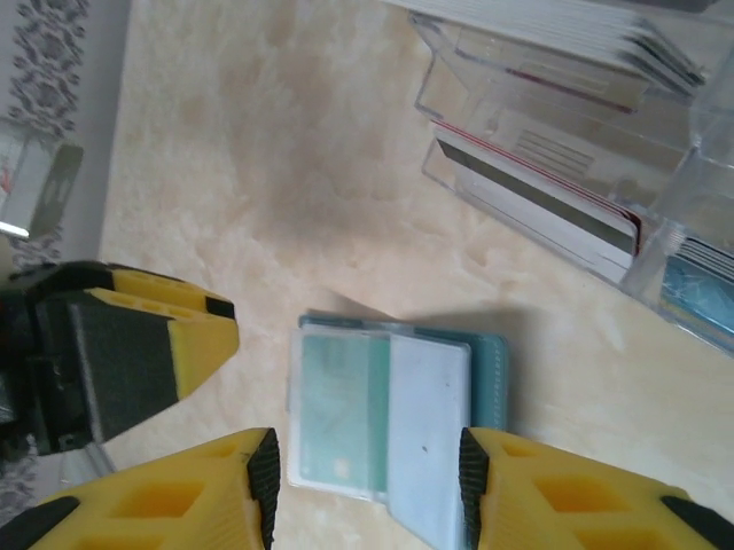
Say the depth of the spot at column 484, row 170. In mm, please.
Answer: 177 millimeters
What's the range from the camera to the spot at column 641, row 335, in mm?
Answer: 173 millimeters
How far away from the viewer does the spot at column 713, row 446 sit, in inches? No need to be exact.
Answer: 6 inches
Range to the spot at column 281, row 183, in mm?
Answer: 334 millimeters
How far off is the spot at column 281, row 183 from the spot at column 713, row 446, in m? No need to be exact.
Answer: 0.29 meters
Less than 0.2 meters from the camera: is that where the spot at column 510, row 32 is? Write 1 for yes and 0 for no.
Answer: 1
